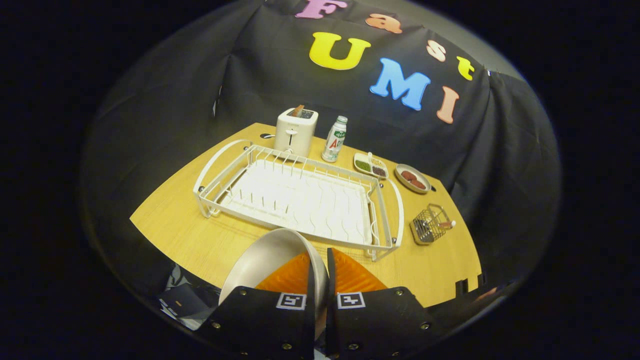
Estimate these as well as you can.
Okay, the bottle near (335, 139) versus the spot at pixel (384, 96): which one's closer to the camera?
The bottle near (335, 139)
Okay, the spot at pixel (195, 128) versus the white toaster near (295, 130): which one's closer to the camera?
The white toaster near (295, 130)
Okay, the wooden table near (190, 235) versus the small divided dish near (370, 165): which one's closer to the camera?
The wooden table
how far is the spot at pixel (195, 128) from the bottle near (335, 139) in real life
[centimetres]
79.5cm
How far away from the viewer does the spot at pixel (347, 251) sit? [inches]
12.4in
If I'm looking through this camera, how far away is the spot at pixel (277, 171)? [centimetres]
47.8cm
